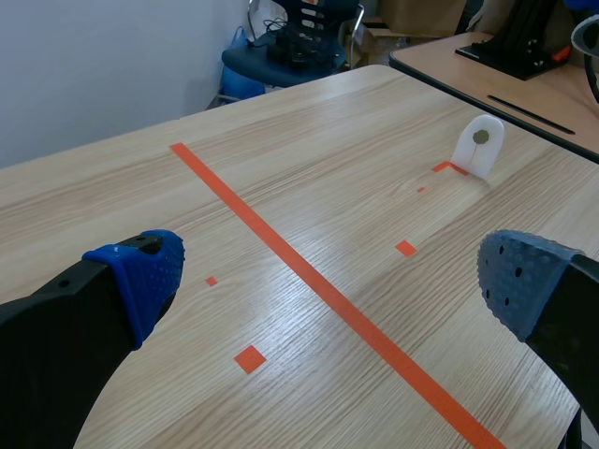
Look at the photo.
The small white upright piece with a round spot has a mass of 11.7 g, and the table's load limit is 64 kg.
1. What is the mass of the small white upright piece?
The small white upright piece has a mass of 11.7 g.
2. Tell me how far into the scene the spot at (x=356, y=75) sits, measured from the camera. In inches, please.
29.9
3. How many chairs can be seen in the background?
There is one chair in the background.
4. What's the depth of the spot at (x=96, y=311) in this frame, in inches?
3.1
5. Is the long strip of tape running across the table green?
No, the long strip of tape is orange-red.
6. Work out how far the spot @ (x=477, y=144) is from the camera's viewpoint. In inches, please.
20.3
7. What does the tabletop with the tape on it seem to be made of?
Wood or wood-look laminate
